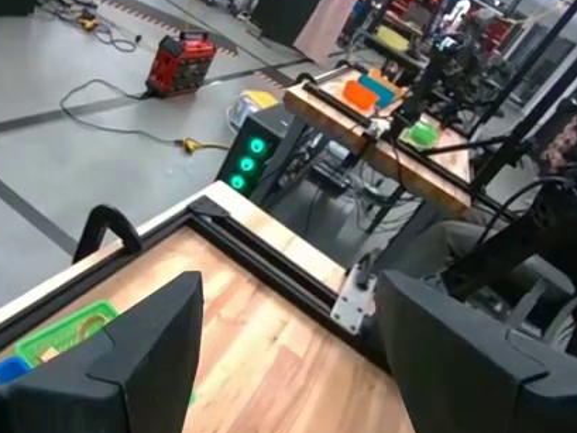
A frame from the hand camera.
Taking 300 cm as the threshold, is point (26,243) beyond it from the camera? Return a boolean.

False

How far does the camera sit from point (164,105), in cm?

Close to 315.0 cm.

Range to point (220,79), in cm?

Around 404.7 cm.

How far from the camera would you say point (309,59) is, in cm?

Close to 559.6 cm.

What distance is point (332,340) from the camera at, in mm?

Close to 730 mm.

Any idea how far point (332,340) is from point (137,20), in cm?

I get 424.9 cm.

